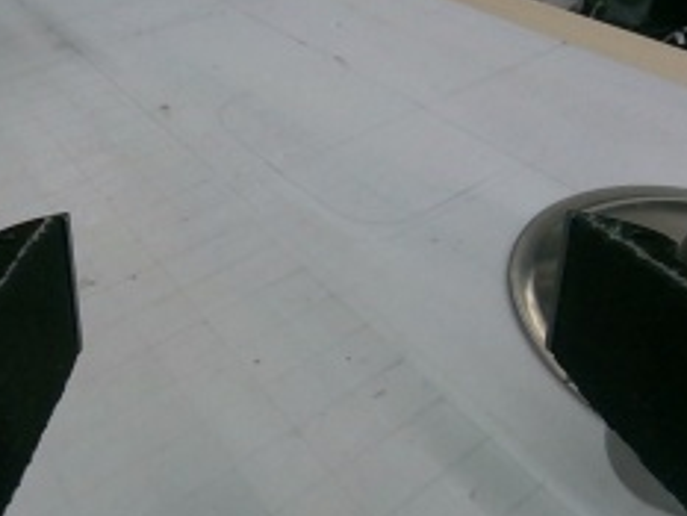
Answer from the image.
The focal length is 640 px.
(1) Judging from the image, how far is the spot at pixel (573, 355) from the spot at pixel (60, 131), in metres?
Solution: Roughly 0.320 metres.
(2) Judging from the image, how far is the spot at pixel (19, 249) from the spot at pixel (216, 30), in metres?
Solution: Roughly 0.398 metres.
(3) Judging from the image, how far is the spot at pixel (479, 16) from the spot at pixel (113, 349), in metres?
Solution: Roughly 0.357 metres.
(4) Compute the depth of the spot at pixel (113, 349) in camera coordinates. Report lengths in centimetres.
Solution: The camera is 23.1 centimetres from the spot at pixel (113, 349).
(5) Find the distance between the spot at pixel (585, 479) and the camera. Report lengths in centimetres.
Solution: It's about 20.7 centimetres away.
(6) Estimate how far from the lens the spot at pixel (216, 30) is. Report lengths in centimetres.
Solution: About 44.1 centimetres from the camera.
